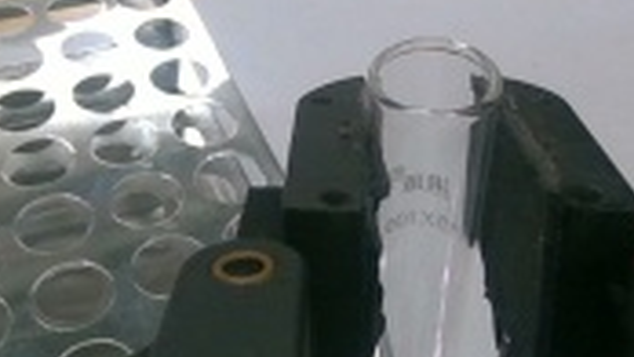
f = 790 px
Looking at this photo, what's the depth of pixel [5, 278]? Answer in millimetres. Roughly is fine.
192 mm.
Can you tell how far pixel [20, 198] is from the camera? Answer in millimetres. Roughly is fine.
210 mm.
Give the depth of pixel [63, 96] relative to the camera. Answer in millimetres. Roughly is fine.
237 mm.
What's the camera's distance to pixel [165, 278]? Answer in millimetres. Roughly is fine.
194 mm.
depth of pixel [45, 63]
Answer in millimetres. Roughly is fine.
247 mm.
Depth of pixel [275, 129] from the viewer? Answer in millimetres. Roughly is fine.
340 mm.
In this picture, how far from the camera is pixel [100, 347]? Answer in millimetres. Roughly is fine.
180 mm.
